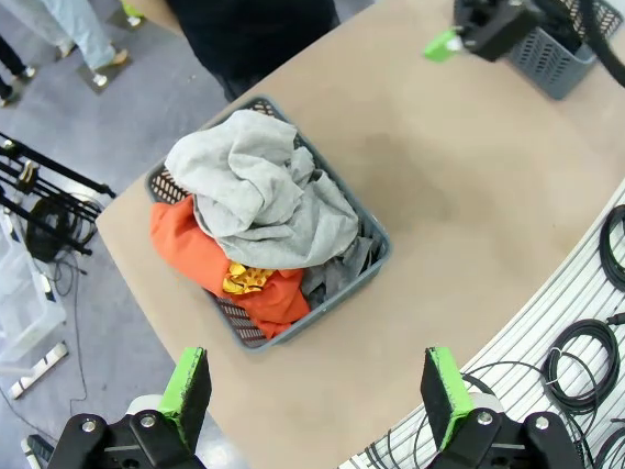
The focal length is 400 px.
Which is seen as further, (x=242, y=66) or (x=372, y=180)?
(x=242, y=66)

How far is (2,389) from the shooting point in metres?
1.55

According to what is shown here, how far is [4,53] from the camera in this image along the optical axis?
1844 millimetres

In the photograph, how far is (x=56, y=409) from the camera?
1.49 metres

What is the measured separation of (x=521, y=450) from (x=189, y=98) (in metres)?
1.94

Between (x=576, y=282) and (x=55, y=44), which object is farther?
(x=55, y=44)

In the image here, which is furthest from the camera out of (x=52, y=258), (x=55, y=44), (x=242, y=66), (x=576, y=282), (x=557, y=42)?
(x=55, y=44)

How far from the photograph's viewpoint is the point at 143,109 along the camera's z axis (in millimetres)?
1812

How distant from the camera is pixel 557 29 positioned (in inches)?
20.64

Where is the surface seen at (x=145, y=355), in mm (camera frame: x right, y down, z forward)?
(-693, 509, 1513)

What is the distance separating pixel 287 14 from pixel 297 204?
1.709ft

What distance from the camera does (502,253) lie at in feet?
1.84

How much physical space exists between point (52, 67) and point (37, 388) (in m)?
2.00

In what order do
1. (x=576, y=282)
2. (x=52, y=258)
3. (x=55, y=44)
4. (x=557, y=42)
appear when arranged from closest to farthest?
(x=557, y=42) < (x=576, y=282) < (x=52, y=258) < (x=55, y=44)

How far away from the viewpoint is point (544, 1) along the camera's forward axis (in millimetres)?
535

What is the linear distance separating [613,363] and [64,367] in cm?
202.7

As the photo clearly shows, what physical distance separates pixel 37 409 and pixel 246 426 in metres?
1.68

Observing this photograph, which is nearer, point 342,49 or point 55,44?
point 342,49

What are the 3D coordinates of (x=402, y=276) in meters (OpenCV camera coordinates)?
(0.133, 0.062, 0.576)

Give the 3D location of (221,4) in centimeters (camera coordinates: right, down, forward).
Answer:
(-17.6, -44.8, 67.5)

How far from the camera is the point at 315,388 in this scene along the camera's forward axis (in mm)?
551

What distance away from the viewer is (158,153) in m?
1.73

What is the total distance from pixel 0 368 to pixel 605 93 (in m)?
2.30
